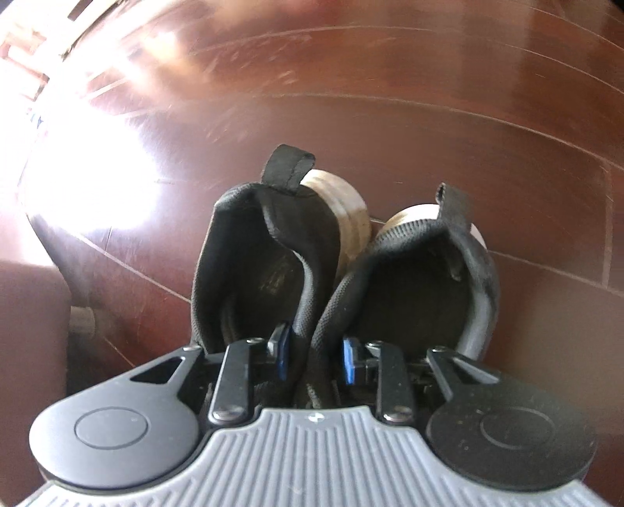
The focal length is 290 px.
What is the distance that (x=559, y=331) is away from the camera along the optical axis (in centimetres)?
15.2

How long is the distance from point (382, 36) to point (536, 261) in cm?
25.8

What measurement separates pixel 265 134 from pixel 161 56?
0.374 metres

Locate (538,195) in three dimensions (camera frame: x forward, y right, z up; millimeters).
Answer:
(165, 167, 52)

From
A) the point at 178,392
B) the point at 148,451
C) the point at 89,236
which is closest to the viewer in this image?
the point at 148,451

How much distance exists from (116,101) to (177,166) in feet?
1.148

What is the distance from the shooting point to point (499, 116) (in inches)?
7.11

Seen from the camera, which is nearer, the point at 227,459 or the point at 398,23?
the point at 227,459

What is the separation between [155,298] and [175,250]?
0.189 feet

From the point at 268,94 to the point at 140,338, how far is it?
30.0 centimetres

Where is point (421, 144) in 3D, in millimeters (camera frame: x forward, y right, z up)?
(201, 82, 93)

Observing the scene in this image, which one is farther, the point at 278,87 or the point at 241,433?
the point at 278,87

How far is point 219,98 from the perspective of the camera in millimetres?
283

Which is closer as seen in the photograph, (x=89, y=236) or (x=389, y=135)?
(x=389, y=135)

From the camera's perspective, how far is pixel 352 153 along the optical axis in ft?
0.717

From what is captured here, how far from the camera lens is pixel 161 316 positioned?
268mm

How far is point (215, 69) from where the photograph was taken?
0.977ft

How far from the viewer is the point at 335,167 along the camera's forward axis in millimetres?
222

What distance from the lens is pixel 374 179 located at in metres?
0.211

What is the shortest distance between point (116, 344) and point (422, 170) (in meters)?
0.391

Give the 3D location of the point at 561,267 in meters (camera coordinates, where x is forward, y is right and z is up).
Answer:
(0.155, 0.180, -0.002)

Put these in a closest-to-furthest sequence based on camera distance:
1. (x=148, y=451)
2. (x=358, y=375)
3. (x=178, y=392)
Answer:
(x=148, y=451)
(x=178, y=392)
(x=358, y=375)

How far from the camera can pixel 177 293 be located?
0.264 metres
